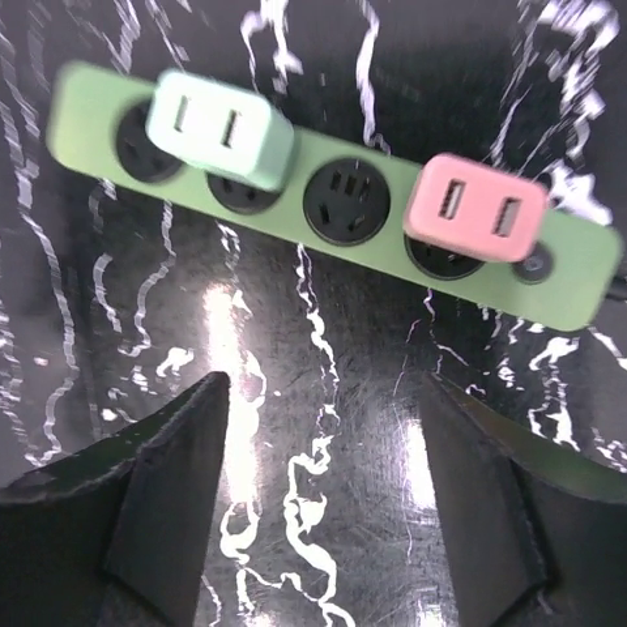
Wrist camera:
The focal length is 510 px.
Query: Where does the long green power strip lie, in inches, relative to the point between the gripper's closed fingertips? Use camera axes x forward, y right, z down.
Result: (2.9, -4.0, -4.6)
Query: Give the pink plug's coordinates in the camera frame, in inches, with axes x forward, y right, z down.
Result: (6.4, 1.8, -1.4)
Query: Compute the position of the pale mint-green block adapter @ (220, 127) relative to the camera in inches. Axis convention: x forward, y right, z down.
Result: (6.7, -1.4, -2.5)
